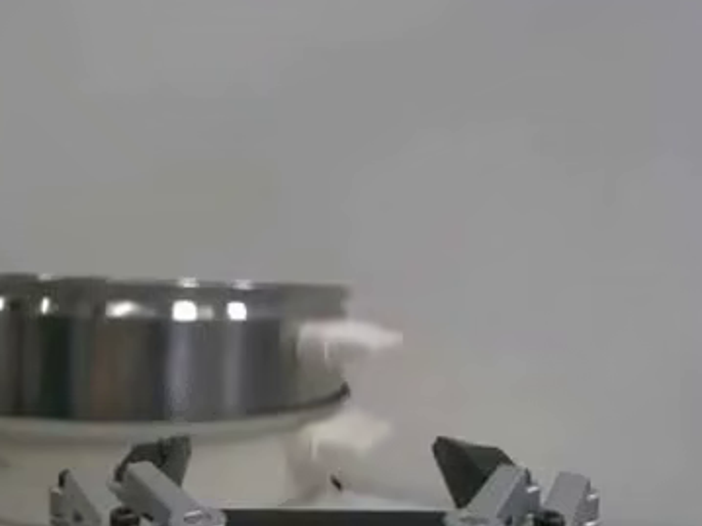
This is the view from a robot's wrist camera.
> What's the distance from my viewpoint to the spot at pixel 640,163?
60.9cm
> If I'm looking through this camera, how far away is the spot at pixel 646,67?
60.9cm
> What's the depth of the spot at pixel 392,30 in this frame?
69.0cm
> If I'm looking through this camera, how far away is the spot at pixel 476,49?
66.0cm
> Using depth, how far is the spot at pixel 476,49 from the spot at pixel 589,386?
34.3cm
> Need depth of the spot at pixel 268,188 from the camera.
74.1cm
> For this image, is the spot at pixel 589,386 less than 30cm away from the camera?
no
